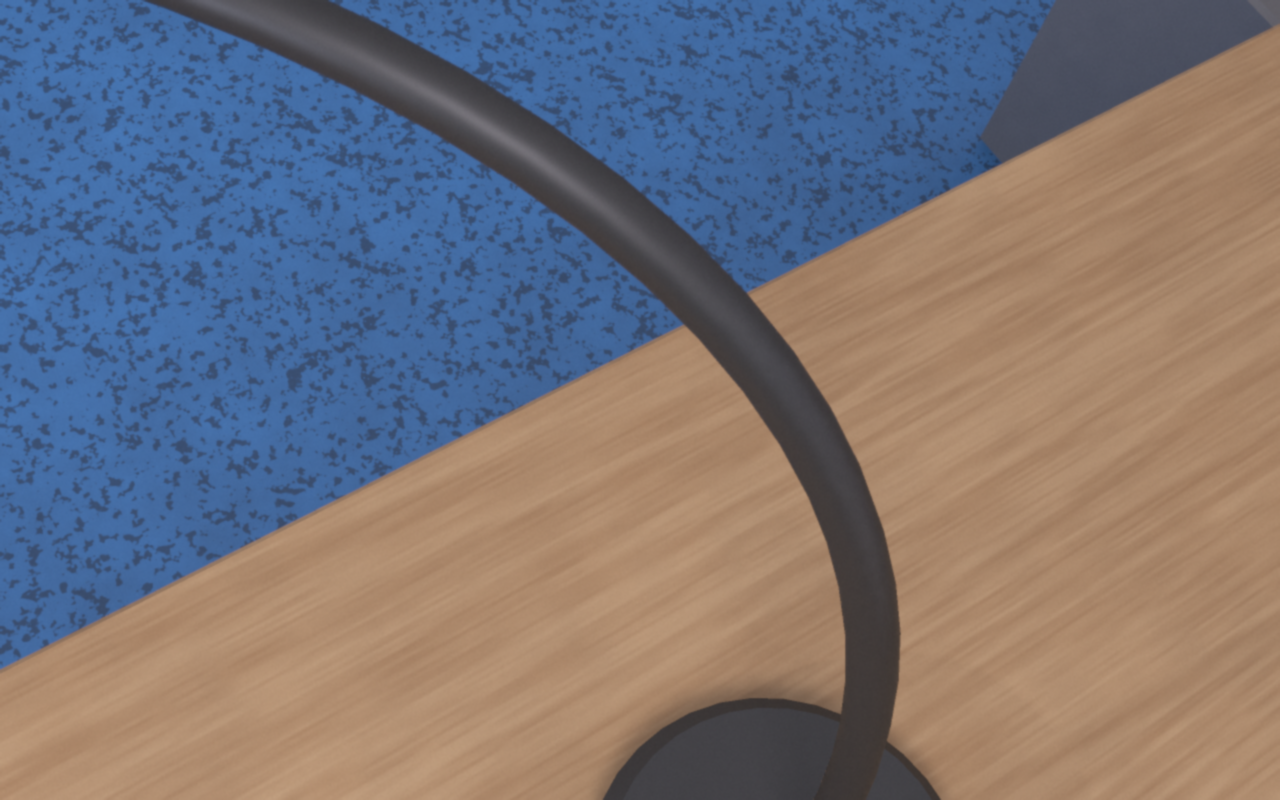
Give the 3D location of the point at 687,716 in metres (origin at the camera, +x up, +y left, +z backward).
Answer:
(-0.091, -0.014, -0.547)

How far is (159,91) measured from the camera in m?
1.441

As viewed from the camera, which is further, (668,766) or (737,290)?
(668,766)

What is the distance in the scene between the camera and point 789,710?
0.550 metres

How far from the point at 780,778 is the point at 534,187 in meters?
0.271

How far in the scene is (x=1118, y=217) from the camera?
69.1cm

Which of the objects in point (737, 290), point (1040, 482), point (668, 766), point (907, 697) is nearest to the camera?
point (737, 290)

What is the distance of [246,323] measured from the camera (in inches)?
53.33

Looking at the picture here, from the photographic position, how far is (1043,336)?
0.658 m

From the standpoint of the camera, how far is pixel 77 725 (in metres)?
0.526

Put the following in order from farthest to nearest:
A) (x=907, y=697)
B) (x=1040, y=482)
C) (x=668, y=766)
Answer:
(x=1040, y=482) → (x=907, y=697) → (x=668, y=766)

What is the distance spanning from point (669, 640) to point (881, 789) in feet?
0.254

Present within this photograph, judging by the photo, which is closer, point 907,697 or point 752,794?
point 752,794

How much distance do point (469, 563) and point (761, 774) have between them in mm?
108

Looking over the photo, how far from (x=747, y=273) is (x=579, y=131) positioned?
0.177 meters

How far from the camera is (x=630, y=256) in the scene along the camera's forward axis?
319mm

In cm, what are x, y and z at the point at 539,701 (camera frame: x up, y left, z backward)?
(-8.8, 2.9, -55.6)

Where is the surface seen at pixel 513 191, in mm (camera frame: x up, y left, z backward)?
(159, 97, -1457)

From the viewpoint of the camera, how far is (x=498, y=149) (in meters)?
0.311

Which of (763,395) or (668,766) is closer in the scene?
(763,395)

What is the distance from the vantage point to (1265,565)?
24.71 inches

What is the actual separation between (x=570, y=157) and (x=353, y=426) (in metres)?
1.035

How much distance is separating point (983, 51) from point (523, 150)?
137.4 centimetres
